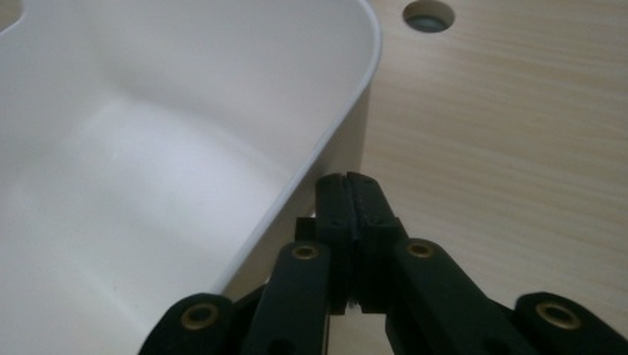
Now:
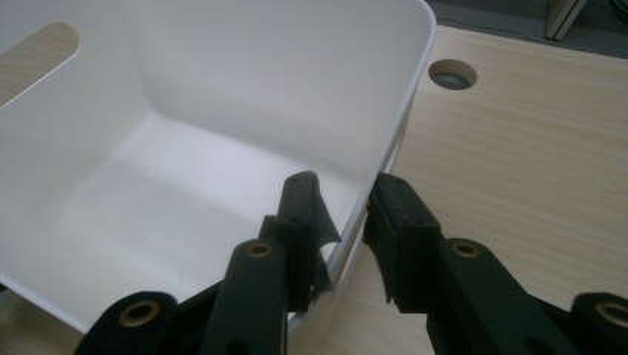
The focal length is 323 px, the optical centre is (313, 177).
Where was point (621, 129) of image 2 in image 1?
[606, 66]
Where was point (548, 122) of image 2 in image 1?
[528, 62]
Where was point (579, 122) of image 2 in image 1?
[562, 61]
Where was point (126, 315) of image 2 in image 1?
on the gripper
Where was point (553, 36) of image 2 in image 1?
out of view
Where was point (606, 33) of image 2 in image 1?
out of view
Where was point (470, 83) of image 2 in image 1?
[447, 24]
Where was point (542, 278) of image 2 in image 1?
[508, 226]
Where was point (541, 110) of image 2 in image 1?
[521, 50]
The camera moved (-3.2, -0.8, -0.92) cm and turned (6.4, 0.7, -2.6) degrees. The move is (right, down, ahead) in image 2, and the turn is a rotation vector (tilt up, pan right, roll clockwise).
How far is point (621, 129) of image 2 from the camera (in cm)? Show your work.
Match in image 1: (606, 66)
Lens distortion: small
Without the rotation = (606, 66) rotated by (-6.4, -0.7, 2.6) degrees = (594, 119)
Parallax in x = 594 - 621 = -27 px
Pixels from centre = 594 - 313 = 281 px
Depth = (focal length * move right - pixels from centre * move ahead) / parallax = (323 * (-3.2) - 281 * (-0.92)) / (-27) = (-1033.6 - (-258.52)) / (-27) = -775.08 / (-27) = 28.7 cm
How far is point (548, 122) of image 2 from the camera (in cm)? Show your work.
Match in image 1: (528, 62)
Lens distortion: small
Without the rotation = (528, 62) rotated by (-6.4, -0.7, 2.6) degrees = (520, 111)
Parallax in x = 520 - 548 = -28 px
Pixels from centre = 520 - 313 = 207 px
Depth = (focal length * move right - pixels from centre * move ahead) / parallax = (323 * (-3.2) - 207 * (-0.92)) / (-28) = (-1033.6 - (-190.44)) / (-28) = -843.16 / (-28) = 30.1 cm
